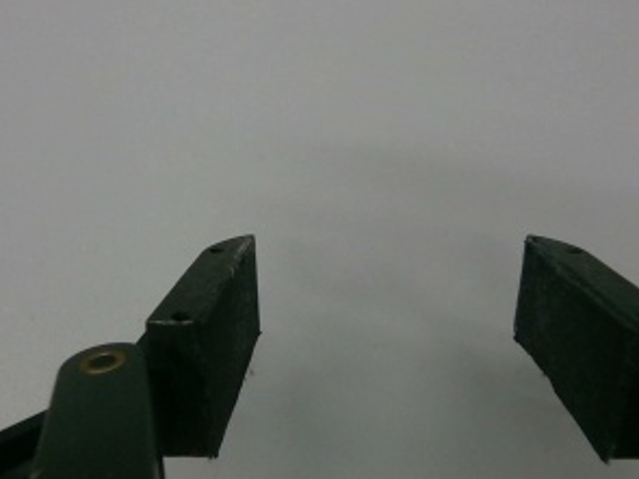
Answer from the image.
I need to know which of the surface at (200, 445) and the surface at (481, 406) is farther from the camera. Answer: the surface at (481, 406)
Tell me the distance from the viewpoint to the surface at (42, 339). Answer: around 0.125 meters
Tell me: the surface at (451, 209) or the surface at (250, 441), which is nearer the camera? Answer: the surface at (250, 441)
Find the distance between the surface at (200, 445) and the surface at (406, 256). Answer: around 0.078 meters
